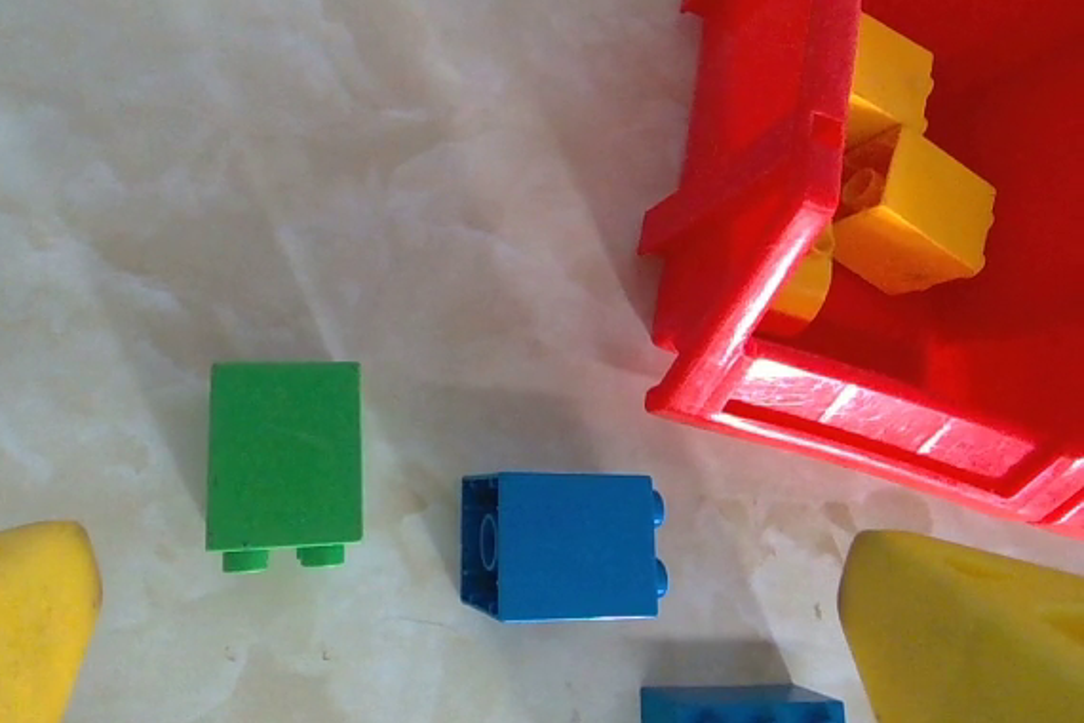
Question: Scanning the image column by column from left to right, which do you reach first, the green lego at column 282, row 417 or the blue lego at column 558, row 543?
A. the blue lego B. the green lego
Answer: B

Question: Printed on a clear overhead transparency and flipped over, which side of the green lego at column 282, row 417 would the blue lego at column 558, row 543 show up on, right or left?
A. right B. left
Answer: B

